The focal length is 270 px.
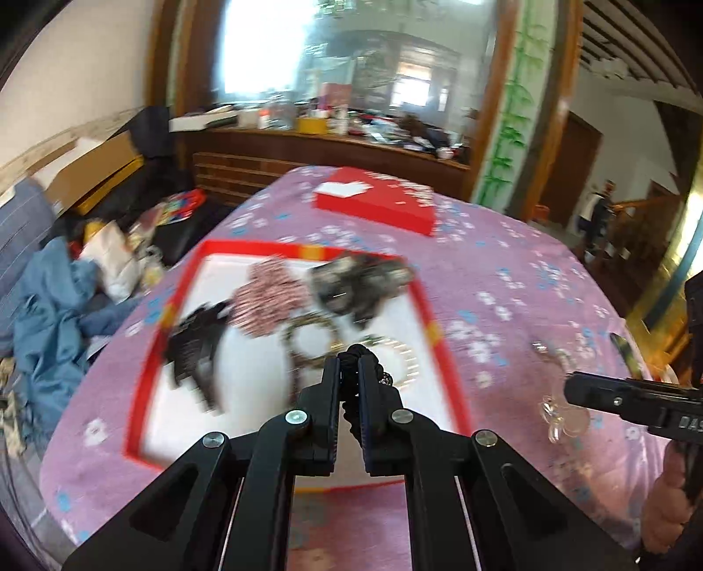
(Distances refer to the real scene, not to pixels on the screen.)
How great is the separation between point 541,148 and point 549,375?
86.5 cm

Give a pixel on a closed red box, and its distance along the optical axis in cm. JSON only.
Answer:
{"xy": [377, 204], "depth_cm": 47.8}

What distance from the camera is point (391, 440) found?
7.3 cm

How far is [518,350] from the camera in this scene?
297 mm

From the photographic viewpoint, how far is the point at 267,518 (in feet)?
0.135

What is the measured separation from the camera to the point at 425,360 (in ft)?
0.854

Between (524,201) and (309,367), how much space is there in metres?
0.995

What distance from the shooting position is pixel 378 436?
7.3 cm

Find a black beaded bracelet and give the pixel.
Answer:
[356, 352]

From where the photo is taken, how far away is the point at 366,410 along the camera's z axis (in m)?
0.082

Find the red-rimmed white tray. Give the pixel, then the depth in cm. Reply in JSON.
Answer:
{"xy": [421, 303], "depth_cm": 29.8}

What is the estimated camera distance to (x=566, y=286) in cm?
46.6

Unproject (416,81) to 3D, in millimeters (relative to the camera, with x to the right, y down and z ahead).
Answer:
(246, -783, 746)

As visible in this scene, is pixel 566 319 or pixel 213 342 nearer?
pixel 213 342

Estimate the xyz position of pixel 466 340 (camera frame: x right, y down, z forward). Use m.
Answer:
(0.139, 0.055, 0.297)

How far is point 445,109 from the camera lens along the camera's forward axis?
0.783 m

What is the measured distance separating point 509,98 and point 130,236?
4.797ft

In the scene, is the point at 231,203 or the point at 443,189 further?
the point at 231,203

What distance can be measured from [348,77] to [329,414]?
3.707 feet

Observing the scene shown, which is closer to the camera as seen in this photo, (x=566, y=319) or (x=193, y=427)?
(x=193, y=427)

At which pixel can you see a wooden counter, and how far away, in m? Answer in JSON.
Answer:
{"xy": [330, 149], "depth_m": 0.807}
